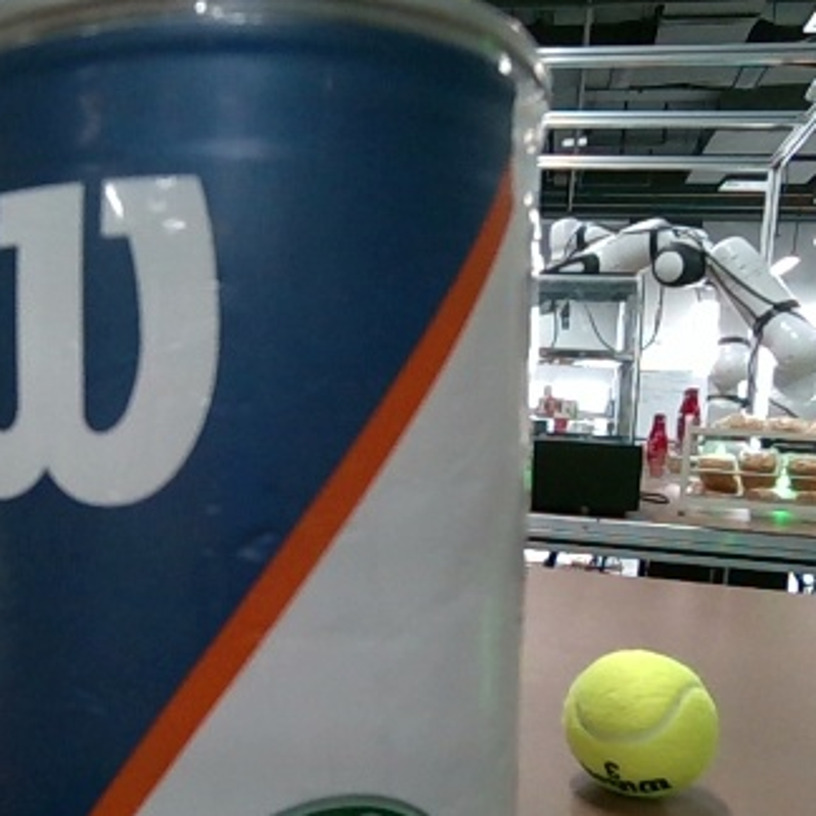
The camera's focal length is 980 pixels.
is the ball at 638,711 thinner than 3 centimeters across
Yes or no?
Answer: no
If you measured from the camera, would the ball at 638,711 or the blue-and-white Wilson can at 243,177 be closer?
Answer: blue-and-white Wilson can
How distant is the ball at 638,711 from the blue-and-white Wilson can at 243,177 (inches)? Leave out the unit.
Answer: 15.5
